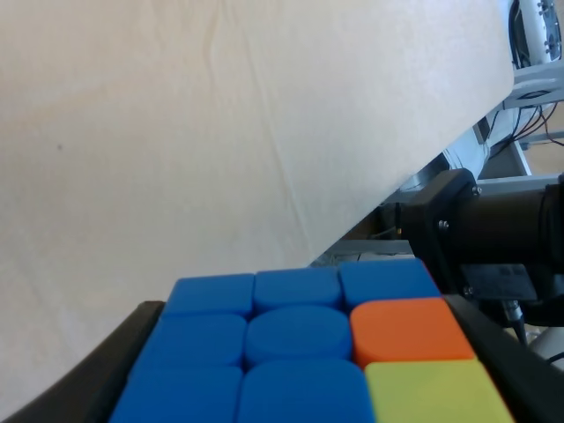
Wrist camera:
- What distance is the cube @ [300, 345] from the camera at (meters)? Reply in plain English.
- The camera is separated from the cube @ [300, 345] by 0.086m.
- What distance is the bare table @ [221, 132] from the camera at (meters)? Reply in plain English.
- The camera is separated from the bare table @ [221, 132] by 0.409m.
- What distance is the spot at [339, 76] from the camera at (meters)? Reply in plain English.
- The camera is separated from the spot at [339, 76] by 0.503m.
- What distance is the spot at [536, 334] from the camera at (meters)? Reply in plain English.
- The camera is separated from the spot at [536, 334] by 0.538m.
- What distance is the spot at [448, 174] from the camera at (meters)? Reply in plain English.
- The camera is separated from the spot at [448, 174] by 0.506m.
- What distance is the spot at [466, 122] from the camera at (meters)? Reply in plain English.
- The camera is separated from the spot at [466, 122] by 0.655m.
